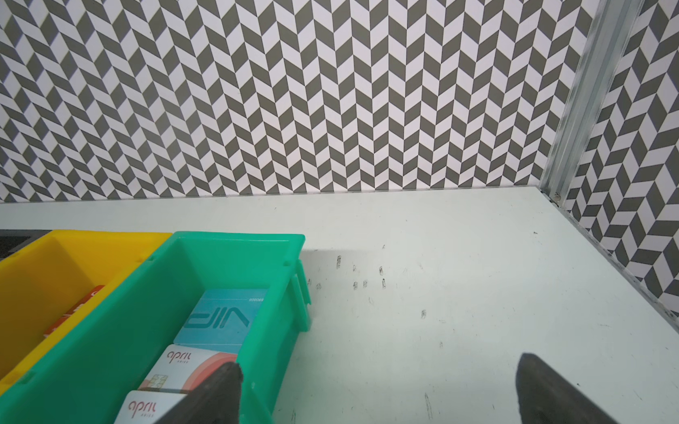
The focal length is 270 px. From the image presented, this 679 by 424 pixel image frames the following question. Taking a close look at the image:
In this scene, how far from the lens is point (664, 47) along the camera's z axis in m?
0.294

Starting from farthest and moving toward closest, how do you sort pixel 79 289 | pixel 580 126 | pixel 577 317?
pixel 580 126, pixel 79 289, pixel 577 317

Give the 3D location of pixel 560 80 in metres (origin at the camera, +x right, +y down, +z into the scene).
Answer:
(0.330, -0.183, 0.389)

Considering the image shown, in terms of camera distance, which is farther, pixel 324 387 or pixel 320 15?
pixel 320 15

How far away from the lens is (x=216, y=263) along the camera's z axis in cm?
25.1

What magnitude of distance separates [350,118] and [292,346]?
1.068ft

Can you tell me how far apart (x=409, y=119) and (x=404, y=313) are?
11.40 inches

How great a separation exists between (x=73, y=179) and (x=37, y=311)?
15.19 inches

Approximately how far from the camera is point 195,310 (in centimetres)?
24.9

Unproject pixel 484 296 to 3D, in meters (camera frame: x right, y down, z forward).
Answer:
(0.154, 0.083, 0.275)

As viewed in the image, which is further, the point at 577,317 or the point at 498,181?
the point at 498,181

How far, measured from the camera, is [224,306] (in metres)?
0.252

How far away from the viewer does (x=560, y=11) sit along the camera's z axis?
1.156 feet

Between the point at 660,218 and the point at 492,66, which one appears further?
the point at 492,66

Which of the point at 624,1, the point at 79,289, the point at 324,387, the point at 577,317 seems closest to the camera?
the point at 324,387

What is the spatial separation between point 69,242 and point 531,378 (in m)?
0.348

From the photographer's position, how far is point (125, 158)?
0.507 meters

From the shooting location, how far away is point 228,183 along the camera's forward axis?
50.3 cm

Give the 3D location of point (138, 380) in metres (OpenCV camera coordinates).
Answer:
(-0.141, 0.111, 0.198)

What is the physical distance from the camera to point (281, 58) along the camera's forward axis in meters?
0.409

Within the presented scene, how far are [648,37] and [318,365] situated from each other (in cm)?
51.1

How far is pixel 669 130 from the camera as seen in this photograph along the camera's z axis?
28.8 centimetres

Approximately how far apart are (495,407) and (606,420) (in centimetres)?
17.1
